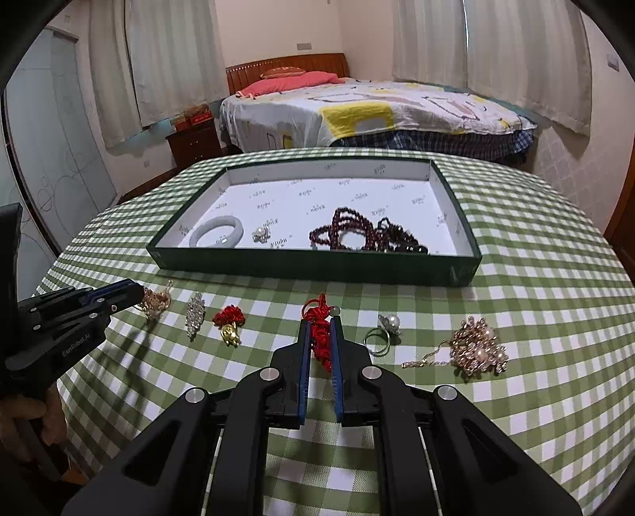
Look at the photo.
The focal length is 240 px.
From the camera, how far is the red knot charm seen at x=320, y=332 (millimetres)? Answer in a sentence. The camera sees the red knot charm seen at x=320, y=332 at a depth of 127 millimetres.
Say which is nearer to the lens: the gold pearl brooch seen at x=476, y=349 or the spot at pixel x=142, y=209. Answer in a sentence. For the gold pearl brooch seen at x=476, y=349 versus the spot at pixel x=142, y=209, closer to the camera is the gold pearl brooch seen at x=476, y=349.
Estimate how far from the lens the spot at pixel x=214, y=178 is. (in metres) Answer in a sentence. The spot at pixel x=214, y=178 lies at roughly 0.345 metres from the camera.
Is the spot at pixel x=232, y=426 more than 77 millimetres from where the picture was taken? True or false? False
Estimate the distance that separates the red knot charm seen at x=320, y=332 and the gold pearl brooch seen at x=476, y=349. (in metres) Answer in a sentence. The red knot charm seen at x=320, y=332 and the gold pearl brooch seen at x=476, y=349 are 0.107 metres apart.
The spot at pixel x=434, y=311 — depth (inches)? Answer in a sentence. Measured from the camera, the spot at pixel x=434, y=311 is 6.8 inches away.
